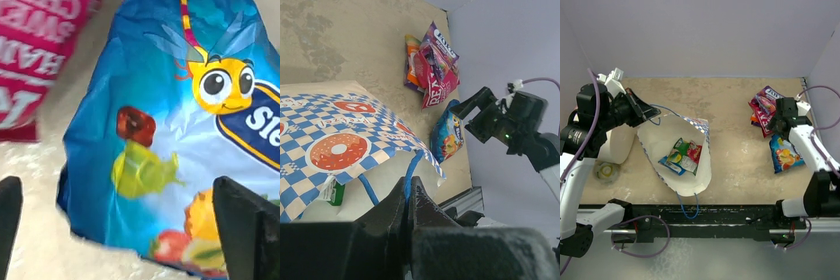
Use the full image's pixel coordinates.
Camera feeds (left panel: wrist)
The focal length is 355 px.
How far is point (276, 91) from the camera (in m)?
0.19
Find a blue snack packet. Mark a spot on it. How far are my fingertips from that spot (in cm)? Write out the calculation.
Where the fingertips would meet: pixel (117, 184), depth ≈ 15.0 cm
Blue snack packet: pixel (204, 151), depth ≈ 19.0 cm
Ahead = object depth - fingertip depth = 19.0 - 15.0 = 4.0 cm
Right of the fingertips ≈ 4.7 cm
Down from the fingertips ≈ -1.3 cm
Total distance = √(ahead² + right² + down²) = √(4.0² + 4.7² + (-1.3)²) = 6.3 cm
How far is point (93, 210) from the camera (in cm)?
19.3
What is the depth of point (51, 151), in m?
0.27
